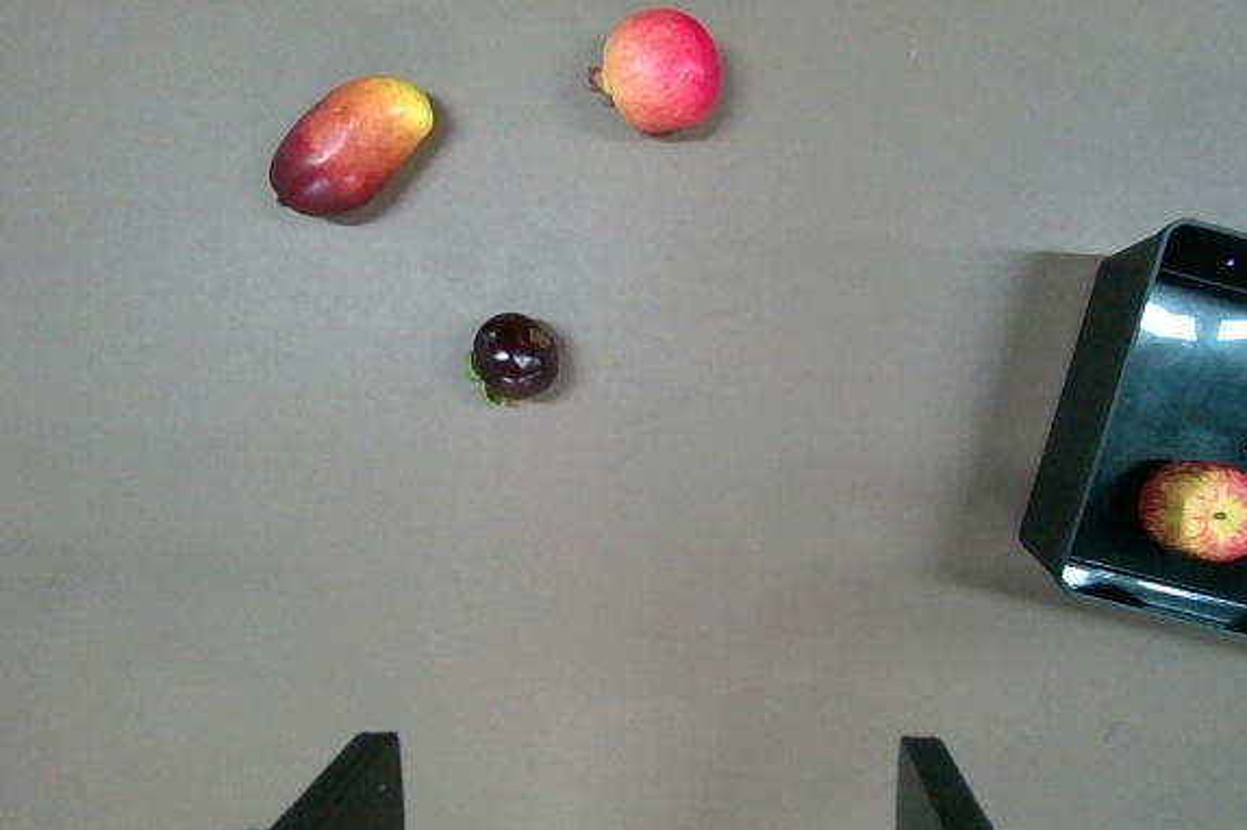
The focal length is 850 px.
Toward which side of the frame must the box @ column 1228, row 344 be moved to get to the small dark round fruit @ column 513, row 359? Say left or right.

Left.

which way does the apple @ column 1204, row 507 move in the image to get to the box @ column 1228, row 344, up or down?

Up.

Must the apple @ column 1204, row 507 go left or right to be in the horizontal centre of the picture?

Left.

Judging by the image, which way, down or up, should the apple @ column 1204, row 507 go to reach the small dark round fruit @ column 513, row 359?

Up.

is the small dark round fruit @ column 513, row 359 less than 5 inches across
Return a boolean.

True

